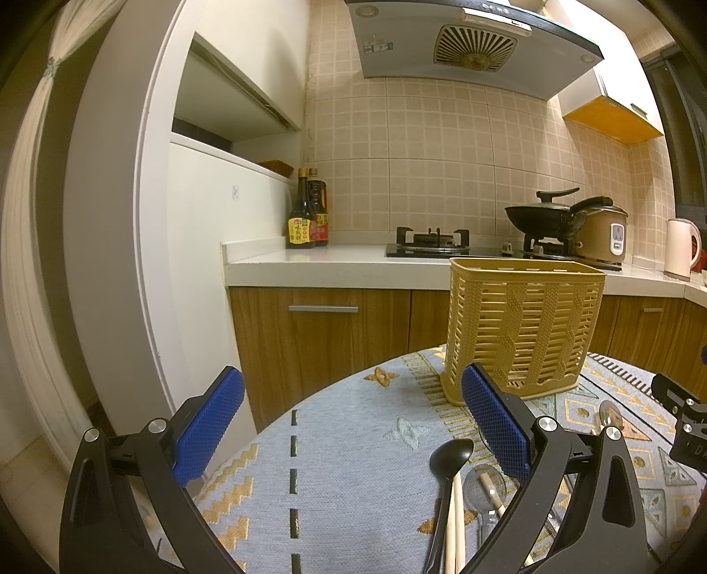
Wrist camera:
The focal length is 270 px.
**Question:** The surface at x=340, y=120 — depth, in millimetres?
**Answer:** Looks like 965 millimetres.

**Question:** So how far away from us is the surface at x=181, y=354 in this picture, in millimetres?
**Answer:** Close to 397 millimetres.

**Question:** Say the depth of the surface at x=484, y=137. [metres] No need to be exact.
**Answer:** Roughly 0.90 metres from the viewpoint.

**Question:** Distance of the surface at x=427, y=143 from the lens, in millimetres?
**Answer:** The camera is 948 millimetres from the surface at x=427, y=143.

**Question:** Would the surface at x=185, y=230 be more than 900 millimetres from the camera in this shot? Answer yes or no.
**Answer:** no

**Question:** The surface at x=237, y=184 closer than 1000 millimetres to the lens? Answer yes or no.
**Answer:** yes

